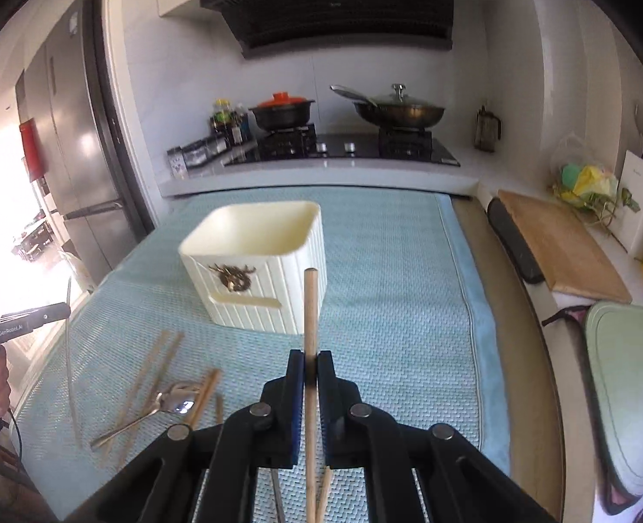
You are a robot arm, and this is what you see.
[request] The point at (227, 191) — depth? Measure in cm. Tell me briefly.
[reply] The point at (227, 191) is at a depth of 76.5 centimeters.
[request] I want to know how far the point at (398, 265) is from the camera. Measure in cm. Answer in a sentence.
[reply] The point at (398, 265) appears at a camera distance of 42.1 centimeters.
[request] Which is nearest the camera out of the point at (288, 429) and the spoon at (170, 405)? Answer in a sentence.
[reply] Of the point at (288, 429) and the spoon at (170, 405), nearest the camera position is the point at (288, 429).
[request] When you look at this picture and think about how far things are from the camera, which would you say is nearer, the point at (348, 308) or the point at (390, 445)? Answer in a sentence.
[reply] Weighing the point at (348, 308) against the point at (390, 445) for camera distance, the nearer is the point at (390, 445).
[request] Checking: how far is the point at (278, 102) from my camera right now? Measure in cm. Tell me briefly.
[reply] The depth of the point at (278, 102) is 79.4 centimeters.
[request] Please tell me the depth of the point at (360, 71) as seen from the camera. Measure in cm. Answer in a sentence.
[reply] The camera is separated from the point at (360, 71) by 92.8 centimeters.
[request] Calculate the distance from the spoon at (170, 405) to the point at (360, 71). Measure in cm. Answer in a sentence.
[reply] As the crow flies, the spoon at (170, 405) to the point at (360, 71) is 125.6 centimeters.
